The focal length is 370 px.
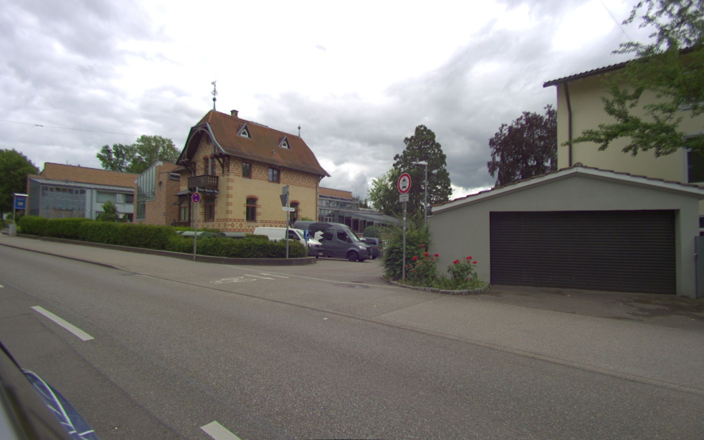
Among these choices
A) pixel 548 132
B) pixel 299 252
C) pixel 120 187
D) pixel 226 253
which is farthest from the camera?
pixel 120 187

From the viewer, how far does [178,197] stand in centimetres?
3359

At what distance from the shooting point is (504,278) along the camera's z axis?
406 inches

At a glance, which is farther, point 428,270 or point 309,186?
point 309,186

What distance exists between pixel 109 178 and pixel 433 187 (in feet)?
189

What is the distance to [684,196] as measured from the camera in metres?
8.70

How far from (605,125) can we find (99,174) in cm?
6561

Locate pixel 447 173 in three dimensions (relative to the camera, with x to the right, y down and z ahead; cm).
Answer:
(1897, -833, 6871)

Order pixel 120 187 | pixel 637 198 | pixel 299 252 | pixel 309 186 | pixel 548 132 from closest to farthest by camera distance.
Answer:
pixel 637 198 < pixel 299 252 < pixel 309 186 < pixel 548 132 < pixel 120 187

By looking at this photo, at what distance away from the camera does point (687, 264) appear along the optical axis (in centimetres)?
863

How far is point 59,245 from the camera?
1763 cm

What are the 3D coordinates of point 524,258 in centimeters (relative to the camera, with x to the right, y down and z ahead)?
(494, 108, 1016)

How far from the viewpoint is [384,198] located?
71.9m

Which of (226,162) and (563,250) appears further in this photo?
(226,162)

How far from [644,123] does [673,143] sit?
129 cm

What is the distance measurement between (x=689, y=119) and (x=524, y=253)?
398 inches

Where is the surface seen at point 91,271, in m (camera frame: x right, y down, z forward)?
(-6.92, 1.38, 9.93)

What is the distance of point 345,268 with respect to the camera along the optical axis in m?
13.0

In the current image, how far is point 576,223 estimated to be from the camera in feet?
31.7

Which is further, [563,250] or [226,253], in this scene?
[226,253]

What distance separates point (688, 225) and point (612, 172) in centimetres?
197

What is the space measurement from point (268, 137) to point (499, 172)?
30.3m

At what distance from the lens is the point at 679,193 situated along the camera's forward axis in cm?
872
